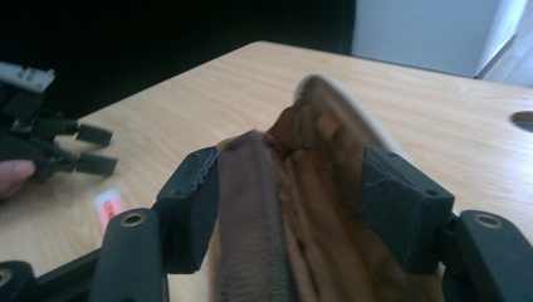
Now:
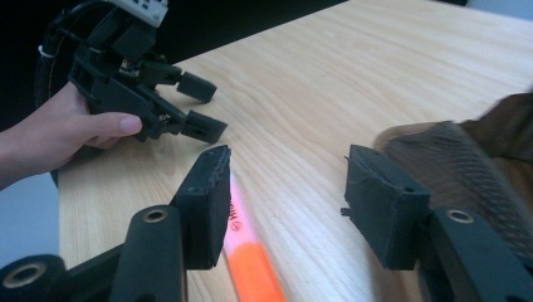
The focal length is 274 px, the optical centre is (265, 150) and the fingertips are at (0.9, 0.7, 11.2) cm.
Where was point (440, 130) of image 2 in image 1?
[246, 136]
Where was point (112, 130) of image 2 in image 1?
[6, 175]
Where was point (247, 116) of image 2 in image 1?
[138, 151]
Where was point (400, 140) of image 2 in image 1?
[227, 147]
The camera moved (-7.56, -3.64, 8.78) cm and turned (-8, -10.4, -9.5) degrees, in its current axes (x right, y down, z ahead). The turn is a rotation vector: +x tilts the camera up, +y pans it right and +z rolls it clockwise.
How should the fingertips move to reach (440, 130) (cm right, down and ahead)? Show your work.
Same point in image 1: (246, 136)
Lens distortion: small
Corrected for the turn = (246, 136) rotated by (8, 10.4, 9.5) degrees = (302, 98)
Shift in x = 302 - 440 = -138 px
Pixels from centre = 302 - 265 = 37 px
Depth = (focal length × move right - pixels from centre × move ahead) / shift = (274 × (-7.56) - 37 × 8.78) / (-138) = (-2071.44 - 324.86) / (-138) = -2396.3 / (-138) = 17.4 cm
Right of the camera = (x - centre x) × depth / focal length = (440 - 265) × 17.4 / 274 = 11.1 cm
Down from the camera = (y - centre y) × depth / focal length = (130 - 150) × 17.4 / 274 = -1.3 cm
Offset = (right, down, depth) - fingertips = (11.1, -1.3, 17.4) - (0.9, 0.7, 11.2) = (10.2, -2.0, 6.2) cm
Would closing now pinch that exact spot? no
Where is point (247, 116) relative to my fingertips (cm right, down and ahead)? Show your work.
Same point in image 1: (138, 151)
Lens distortion: small
Corrected for the turn = (138, 151) rotated by (8, 10.4, 9.5) degrees = (197, 98)
Shift in x = 197 - 247 = -50 px
Pixels from centre = 197 - 265 = -68 px
Depth = (focal length × move right - pixels from centre × move ahead) / shift = (274 × (-7.56) - (-68) × 8.78) / (-50) = (-2071.44 - (-597.04)) / (-50) = -1474.4 / (-50) = 29.5 cm
Right of the camera = (x - centre x) × depth / focal length = (247 - 265) × 29.5 / 274 = -1.9 cm
Down from the camera = (y - centre y) × depth / focal length = (116 - 150) × 29.5 / 274 = -3.7 cm
Offset = (right, down, depth) - fingertips = (-1.9, -3.7, 29.5) - (0.9, 0.7, 11.2) = (-2.8, -4.4, 18.3) cm
Would closing now pinch that exact spot? no
